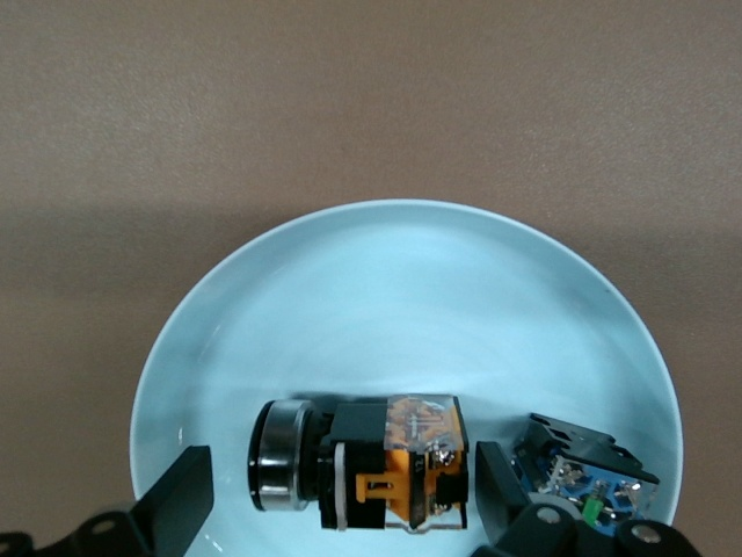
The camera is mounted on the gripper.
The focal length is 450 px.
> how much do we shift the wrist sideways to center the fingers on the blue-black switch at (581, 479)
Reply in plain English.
I need to move sideways to line up with the blue-black switch at (581, 479), and the move is 0.075 metres to the right.
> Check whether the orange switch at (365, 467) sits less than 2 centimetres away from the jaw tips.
No.
